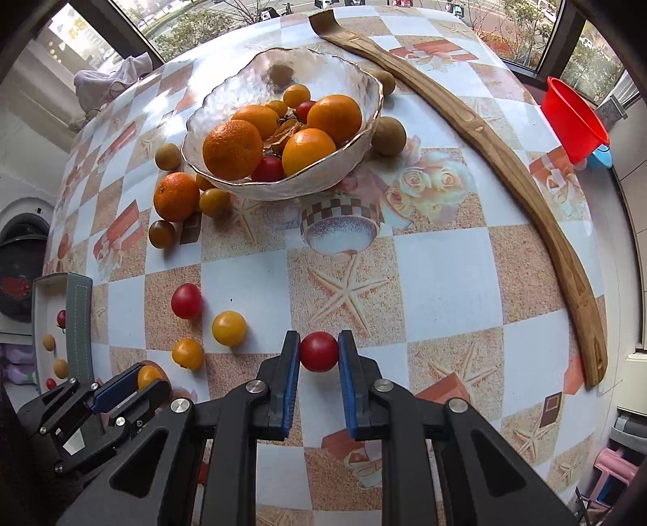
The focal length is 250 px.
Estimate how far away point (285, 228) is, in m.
0.16
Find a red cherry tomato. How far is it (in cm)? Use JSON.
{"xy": [318, 351], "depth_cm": 11.3}
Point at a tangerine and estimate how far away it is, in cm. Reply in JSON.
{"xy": [232, 148], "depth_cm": 11.4}
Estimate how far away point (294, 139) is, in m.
0.13
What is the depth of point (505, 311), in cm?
12.2
